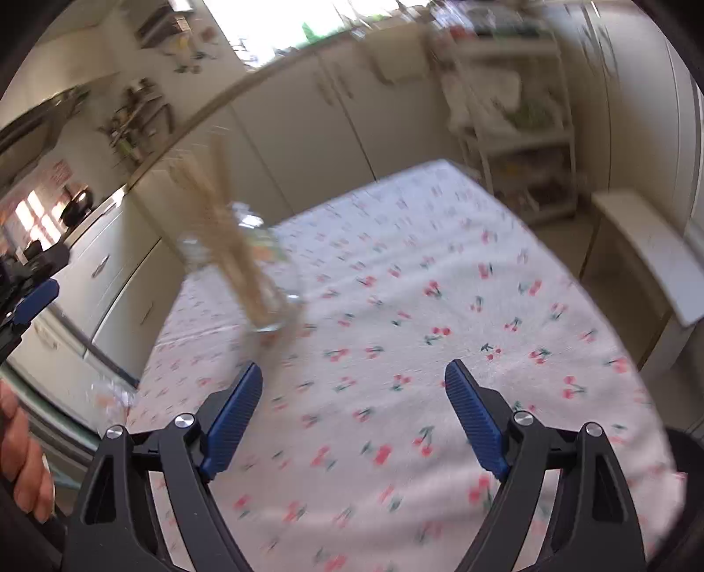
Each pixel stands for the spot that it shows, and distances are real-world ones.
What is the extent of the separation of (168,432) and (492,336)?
182 mm

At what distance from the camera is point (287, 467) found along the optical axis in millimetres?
156

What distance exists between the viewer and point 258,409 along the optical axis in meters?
0.200

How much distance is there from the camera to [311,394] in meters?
0.194

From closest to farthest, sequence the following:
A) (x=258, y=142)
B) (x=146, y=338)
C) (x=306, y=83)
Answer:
(x=306, y=83)
(x=258, y=142)
(x=146, y=338)

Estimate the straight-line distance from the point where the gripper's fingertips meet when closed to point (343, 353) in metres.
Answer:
0.081

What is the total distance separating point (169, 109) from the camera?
108.5 centimetres

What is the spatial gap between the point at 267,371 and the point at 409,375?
127mm

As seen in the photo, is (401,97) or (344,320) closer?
(344,320)

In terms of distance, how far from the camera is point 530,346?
14.4 cm

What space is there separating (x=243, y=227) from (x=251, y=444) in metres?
0.174

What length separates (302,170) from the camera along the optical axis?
0.952 meters

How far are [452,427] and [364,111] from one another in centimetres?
93.9

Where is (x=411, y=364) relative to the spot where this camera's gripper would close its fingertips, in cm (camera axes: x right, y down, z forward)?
(3.8, 1.1, 4.9)

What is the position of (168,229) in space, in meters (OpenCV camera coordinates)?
(-0.979, -0.348, 1.158)

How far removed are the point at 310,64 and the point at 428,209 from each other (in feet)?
2.561

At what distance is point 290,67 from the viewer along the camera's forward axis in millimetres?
648

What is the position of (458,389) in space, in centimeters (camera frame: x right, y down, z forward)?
(4.2, 3.8, 9.9)

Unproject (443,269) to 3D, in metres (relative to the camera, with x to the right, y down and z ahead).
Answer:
(0.077, -0.022, 0.224)

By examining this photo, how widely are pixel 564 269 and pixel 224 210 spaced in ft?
0.940

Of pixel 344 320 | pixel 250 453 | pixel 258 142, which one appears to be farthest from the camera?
pixel 258 142

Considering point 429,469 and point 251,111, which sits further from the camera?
point 251,111

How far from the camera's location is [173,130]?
1.159 meters

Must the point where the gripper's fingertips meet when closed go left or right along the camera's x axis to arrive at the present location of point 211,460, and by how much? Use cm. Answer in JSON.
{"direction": "left", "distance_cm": 4.3}

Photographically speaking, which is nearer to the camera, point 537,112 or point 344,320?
point 344,320

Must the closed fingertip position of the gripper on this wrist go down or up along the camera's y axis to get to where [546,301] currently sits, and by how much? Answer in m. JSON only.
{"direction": "up", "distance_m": 0.032}

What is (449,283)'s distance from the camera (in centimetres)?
21.1
